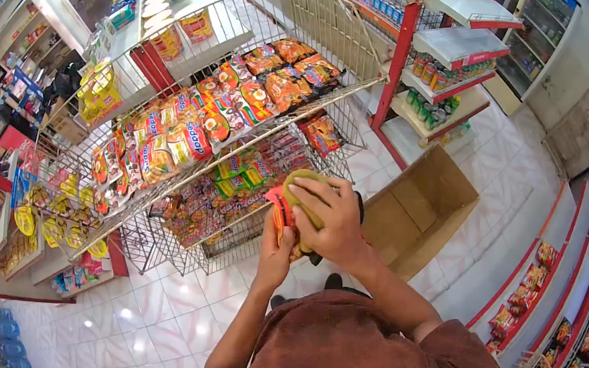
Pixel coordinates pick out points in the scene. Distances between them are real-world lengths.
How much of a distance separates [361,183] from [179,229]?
1200mm

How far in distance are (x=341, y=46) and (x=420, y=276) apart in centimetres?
157.9

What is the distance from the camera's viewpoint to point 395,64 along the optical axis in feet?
3.499

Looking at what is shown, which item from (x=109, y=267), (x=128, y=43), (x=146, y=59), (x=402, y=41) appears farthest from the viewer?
(x=109, y=267)

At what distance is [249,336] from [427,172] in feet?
2.927

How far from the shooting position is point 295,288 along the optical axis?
4.335ft

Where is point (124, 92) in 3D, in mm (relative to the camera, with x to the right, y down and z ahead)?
(-514, -287, 554)

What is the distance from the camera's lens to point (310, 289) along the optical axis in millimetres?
1258

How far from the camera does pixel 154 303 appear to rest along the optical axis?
1319mm

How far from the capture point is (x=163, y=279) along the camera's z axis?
1.385 m

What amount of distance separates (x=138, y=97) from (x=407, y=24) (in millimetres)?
1157

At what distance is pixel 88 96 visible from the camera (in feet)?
1.708

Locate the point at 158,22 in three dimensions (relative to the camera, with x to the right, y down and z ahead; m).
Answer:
(-0.415, -0.518, 0.529)

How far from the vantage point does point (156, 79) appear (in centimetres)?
56.5

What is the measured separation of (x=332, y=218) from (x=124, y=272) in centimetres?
181.2

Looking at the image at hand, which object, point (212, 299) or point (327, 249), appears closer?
point (327, 249)

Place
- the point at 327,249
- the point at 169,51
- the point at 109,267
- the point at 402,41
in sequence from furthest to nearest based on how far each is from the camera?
the point at 109,267 > the point at 402,41 > the point at 169,51 > the point at 327,249

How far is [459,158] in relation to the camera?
169.6cm

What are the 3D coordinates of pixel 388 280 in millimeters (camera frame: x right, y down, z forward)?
(155, 154, 343)

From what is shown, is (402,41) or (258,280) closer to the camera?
(258,280)

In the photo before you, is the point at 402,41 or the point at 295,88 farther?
the point at 402,41

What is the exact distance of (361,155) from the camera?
1.595m

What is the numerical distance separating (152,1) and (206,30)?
1.631 feet
